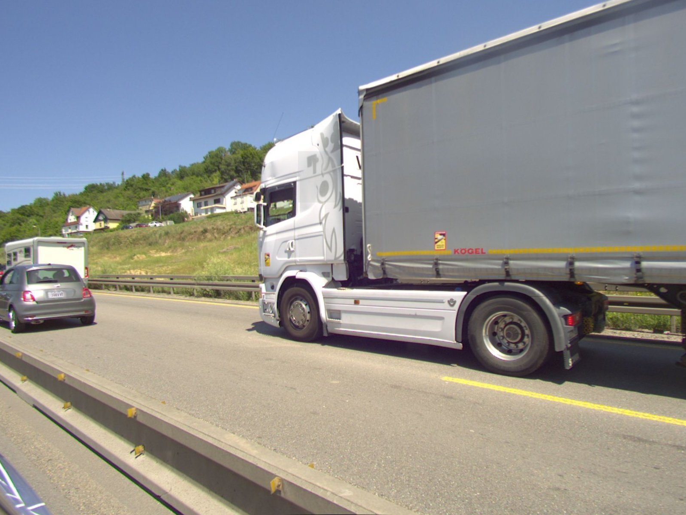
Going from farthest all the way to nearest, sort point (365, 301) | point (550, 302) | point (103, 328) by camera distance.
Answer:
1. point (103, 328)
2. point (365, 301)
3. point (550, 302)

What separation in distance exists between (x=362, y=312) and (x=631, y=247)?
3.57m

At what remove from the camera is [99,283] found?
30.2 ft

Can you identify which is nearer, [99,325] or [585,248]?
[585,248]

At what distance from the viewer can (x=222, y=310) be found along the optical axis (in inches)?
526

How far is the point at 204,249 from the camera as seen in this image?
64.1m

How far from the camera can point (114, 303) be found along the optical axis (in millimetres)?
9346

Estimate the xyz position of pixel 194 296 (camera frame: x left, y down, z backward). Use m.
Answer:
(6.23, 1.59, -17.89)

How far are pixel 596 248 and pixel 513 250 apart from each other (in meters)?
0.86

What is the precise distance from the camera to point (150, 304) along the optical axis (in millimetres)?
16292

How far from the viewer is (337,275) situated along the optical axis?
698cm

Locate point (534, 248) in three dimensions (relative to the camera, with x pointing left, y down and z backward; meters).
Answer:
(-2.21, -0.10, -4.96)

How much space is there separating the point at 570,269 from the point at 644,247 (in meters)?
0.70

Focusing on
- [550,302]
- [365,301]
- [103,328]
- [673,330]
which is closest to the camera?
[673,330]

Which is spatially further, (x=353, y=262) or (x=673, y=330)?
(x=353, y=262)

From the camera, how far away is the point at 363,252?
263 inches

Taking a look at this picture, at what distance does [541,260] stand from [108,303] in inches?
335

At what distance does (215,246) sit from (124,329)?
5486 cm

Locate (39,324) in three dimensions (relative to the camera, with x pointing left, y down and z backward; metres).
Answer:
(5.83, 1.24, -8.19)

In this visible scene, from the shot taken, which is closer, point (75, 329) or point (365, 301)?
point (365, 301)

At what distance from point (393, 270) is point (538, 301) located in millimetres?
2045

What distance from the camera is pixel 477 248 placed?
5.42 meters

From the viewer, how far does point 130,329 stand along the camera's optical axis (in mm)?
9762
